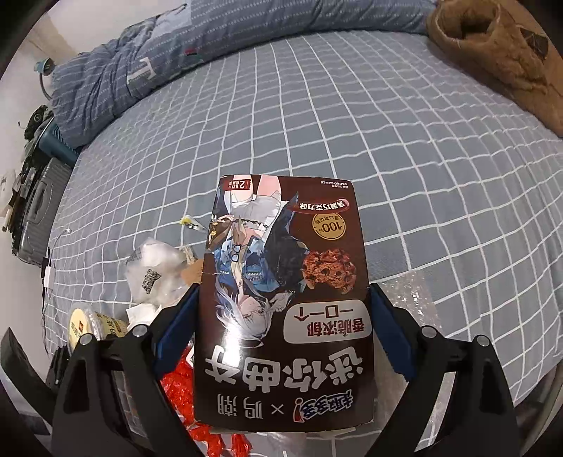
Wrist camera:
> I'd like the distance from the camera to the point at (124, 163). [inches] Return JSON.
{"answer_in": 13.7}
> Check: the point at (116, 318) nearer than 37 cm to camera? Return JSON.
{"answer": true}
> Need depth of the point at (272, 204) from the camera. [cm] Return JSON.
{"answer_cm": 11.6}
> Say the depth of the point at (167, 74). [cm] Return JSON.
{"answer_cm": 47.4}
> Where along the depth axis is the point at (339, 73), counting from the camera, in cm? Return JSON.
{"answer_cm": 32.1}
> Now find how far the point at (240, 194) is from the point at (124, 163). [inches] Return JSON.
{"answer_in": 16.1}
